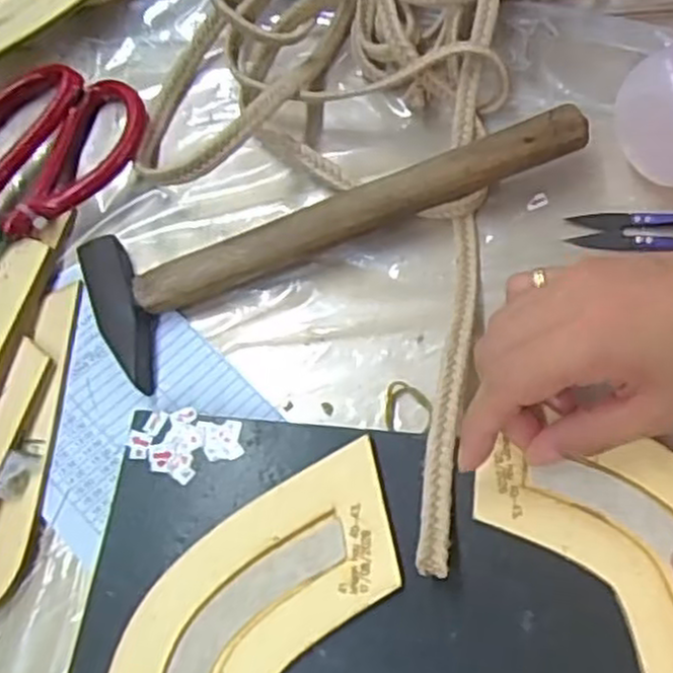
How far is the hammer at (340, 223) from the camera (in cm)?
37.9
